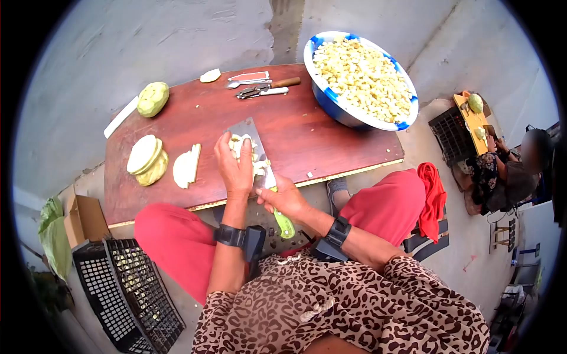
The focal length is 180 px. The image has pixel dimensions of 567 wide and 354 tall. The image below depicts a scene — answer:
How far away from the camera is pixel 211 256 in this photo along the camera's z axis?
1.081 feet

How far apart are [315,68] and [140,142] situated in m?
0.502

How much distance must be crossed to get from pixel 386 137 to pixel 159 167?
0.677 m

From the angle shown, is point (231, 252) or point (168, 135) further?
point (168, 135)

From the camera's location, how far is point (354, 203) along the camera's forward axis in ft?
1.365

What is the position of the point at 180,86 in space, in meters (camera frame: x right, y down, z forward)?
(-0.350, -0.306, 0.440)

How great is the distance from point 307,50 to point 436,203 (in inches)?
23.76

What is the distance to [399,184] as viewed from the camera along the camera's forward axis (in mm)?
313

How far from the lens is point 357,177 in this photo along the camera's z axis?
2.486ft

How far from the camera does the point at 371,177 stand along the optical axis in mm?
781

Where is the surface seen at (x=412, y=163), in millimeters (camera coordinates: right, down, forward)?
(695, -105, 862)

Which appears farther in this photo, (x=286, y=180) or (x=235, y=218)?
(x=286, y=180)

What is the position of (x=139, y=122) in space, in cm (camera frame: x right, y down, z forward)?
(-47.3, -18.7, 40.1)

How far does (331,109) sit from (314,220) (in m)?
0.320

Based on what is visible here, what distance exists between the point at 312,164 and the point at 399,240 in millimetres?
279

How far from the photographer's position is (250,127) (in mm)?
401

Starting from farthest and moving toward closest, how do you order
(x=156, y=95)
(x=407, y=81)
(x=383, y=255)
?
(x=407, y=81)
(x=156, y=95)
(x=383, y=255)

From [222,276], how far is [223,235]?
8.0cm

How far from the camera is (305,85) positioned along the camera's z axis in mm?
504

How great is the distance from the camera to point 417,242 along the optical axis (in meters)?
0.453

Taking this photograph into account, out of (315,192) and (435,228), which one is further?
(315,192)

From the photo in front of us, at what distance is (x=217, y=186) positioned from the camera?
1.371 ft

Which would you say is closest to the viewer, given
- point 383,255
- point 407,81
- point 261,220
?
point 383,255
